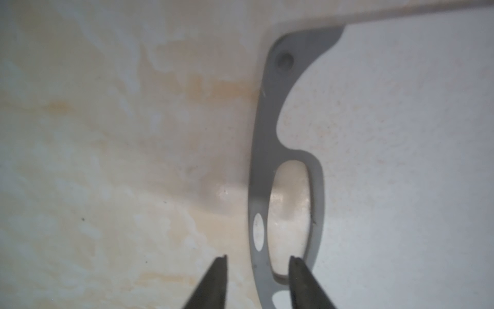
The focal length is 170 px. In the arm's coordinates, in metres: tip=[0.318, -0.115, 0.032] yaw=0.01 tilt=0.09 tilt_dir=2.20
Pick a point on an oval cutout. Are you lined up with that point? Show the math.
Oval cutout: at (289, 213)
Spot straight below the gripper: (251, 232)
Offset right in the picture ≈ 0.022 m
Offset up in the picture ≈ 0.016 m
Picture right, in the arm's axes = (cos(yaw), sin(yaw)) = (cos(0.01), sin(0.01)) = (1.000, 0.010)
Picture up, in the arm's axes = (-sin(yaw), cos(yaw)) = (-0.010, 1.000)
Move = offset right × picture right + offset up × picture up = 0.022 × (1.000, 0.010) + 0.016 × (-0.010, 1.000) = (0.022, 0.016) m
Target = tip + move = (0.318, -0.115) + (0.022, 0.016) = (0.340, -0.099) m
Distance to move = √(0.022² + 0.016²) = 0.027 m
Lined up (within 0.02 m)? 0.027 ≥ 0.02, so no
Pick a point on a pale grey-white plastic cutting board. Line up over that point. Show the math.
Pale grey-white plastic cutting board: at (388, 107)
Spot straight below the gripper: (251, 232)
Offset right in the picture ≈ 0.061 m
Offset up in the picture ≈ 0.073 m
Picture right, in the arm's axes = (cos(yaw), sin(yaw)) = (cos(0.01), sin(0.01)) = (1.000, 0.010)
Picture up, in the arm's axes = (-sin(yaw), cos(yaw)) = (-0.010, 1.000)
Move = offset right × picture right + offset up × picture up = 0.061 × (1.000, 0.010) + 0.073 × (-0.010, 1.000) = (0.060, 0.074) m
Target = tip + move = (0.318, -0.115) + (0.060, 0.074) = (0.378, -0.041) m
Distance to move = √(0.060² + 0.074²) = 0.095 m
Lined up to begin with (within 0.02 m)? 0.095 ≥ 0.02, so no
